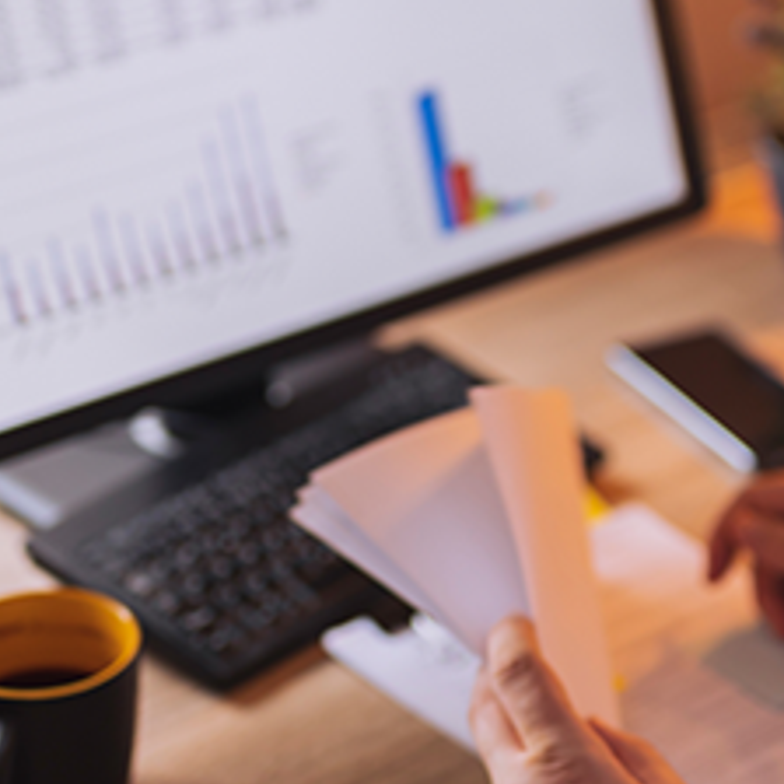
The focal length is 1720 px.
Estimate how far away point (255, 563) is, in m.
0.992
